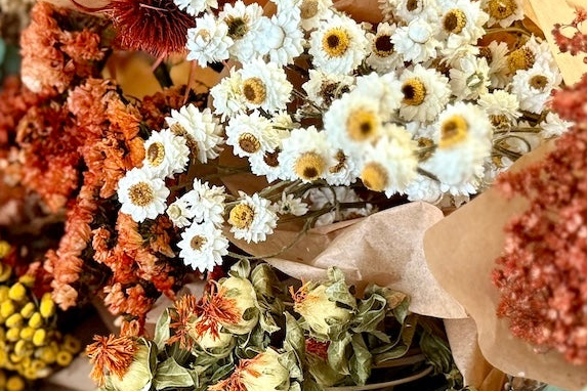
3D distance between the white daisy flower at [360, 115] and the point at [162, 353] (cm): 14.2
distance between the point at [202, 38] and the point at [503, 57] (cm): 12.3
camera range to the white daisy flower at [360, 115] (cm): 58.4
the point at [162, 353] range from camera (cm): 66.5
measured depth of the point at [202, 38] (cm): 61.8
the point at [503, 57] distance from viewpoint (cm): 65.6
